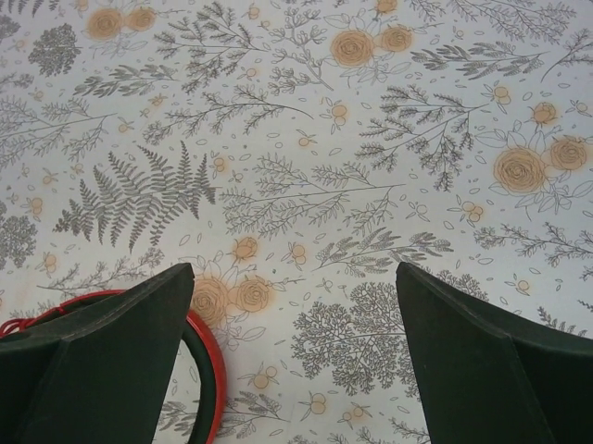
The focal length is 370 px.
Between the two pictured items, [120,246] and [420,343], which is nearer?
[420,343]

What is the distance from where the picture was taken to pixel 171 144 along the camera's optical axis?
339mm

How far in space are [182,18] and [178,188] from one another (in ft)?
0.604

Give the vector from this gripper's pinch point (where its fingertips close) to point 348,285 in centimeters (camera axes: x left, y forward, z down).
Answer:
(-4.3, 14.2, 2.8)

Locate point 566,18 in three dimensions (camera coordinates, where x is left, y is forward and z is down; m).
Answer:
(-0.237, 0.317, -0.183)

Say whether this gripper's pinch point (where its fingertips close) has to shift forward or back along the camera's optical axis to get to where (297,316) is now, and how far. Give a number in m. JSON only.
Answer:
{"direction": "forward", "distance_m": 0.142}

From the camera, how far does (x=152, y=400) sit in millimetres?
109

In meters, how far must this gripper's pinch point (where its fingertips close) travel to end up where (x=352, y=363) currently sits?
0.162

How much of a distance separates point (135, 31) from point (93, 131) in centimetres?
11.6

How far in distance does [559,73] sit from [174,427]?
0.433 metres

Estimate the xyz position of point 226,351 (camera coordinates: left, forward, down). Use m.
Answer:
(0.057, 0.292, 0.101)

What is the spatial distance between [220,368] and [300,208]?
0.460 feet

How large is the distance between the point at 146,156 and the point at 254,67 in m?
0.132

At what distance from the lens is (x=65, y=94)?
0.367m

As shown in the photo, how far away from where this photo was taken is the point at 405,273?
138mm

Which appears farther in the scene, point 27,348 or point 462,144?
point 462,144

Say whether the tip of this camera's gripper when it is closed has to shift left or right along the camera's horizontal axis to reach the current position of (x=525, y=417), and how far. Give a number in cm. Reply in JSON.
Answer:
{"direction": "right", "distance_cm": 4.3}

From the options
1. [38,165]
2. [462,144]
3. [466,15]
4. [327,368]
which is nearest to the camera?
[327,368]

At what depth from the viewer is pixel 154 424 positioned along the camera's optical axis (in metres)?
0.112

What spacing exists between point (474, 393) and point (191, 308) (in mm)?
255

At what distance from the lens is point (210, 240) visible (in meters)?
0.314

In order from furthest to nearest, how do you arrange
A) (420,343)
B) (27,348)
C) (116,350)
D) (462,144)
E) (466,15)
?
(466,15) → (462,144) → (420,343) → (116,350) → (27,348)

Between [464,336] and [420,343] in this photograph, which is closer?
[464,336]

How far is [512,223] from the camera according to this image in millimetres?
286

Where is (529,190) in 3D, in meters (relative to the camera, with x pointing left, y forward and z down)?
(-0.187, 0.290, -0.029)

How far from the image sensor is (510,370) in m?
0.070

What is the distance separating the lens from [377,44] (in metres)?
0.335
